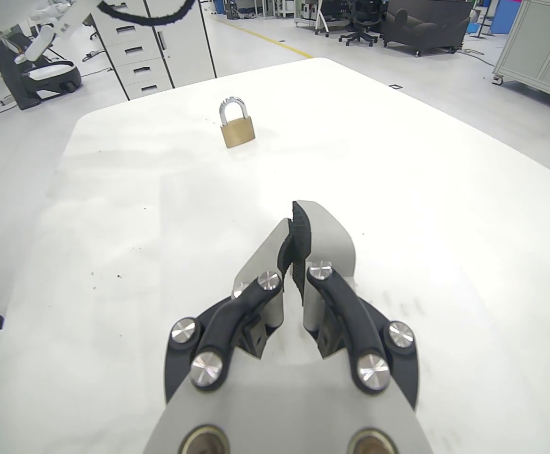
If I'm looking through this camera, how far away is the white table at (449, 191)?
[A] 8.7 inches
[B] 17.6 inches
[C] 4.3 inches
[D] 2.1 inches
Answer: [A]
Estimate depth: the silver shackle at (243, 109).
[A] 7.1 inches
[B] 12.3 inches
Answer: [B]
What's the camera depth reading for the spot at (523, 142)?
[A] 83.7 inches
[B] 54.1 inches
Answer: [B]
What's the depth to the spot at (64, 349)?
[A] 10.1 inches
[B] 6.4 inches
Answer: [B]
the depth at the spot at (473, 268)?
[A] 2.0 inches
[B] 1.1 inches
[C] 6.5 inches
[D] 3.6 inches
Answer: [C]
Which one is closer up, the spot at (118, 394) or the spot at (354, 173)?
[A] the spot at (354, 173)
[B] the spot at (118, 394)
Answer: [B]
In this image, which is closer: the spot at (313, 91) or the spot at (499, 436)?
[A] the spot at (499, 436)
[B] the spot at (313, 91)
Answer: [A]
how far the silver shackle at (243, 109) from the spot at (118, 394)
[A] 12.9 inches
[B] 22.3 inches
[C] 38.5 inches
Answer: [A]
